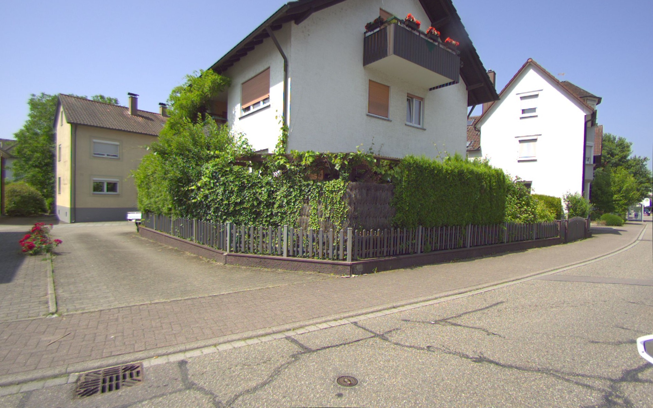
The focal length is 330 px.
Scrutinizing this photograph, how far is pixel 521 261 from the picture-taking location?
8893mm

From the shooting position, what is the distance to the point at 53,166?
111 ft

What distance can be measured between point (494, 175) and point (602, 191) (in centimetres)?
3462

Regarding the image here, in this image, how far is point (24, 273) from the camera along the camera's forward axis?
6357mm

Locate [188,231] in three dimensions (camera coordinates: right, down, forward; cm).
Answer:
(-412, 69, 980)

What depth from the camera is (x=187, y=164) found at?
852 cm

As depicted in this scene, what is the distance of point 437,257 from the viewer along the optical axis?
8729 mm

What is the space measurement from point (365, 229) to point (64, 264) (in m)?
6.83

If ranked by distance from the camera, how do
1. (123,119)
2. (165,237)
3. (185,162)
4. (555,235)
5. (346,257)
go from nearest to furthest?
(346,257)
(185,162)
(165,237)
(555,235)
(123,119)

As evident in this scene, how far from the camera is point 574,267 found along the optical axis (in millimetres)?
8506

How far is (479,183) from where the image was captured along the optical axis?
9.90 meters

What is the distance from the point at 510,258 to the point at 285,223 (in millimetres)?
6377

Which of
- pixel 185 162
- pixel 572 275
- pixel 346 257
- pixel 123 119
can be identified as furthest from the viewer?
pixel 123 119

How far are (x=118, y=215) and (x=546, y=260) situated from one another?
94.4 ft

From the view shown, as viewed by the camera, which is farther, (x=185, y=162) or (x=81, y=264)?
(x=185, y=162)

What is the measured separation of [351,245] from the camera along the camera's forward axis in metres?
7.07

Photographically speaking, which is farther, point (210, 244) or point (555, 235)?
point (555, 235)

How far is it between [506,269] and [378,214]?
330 cm

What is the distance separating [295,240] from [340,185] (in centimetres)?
160

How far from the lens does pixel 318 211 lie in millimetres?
7419

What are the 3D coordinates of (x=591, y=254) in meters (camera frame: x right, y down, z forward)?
(8.59, 1.50, 10.94)

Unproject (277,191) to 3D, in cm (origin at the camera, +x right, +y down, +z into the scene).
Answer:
(-123, -34, 801)

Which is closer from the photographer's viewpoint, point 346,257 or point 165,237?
point 346,257
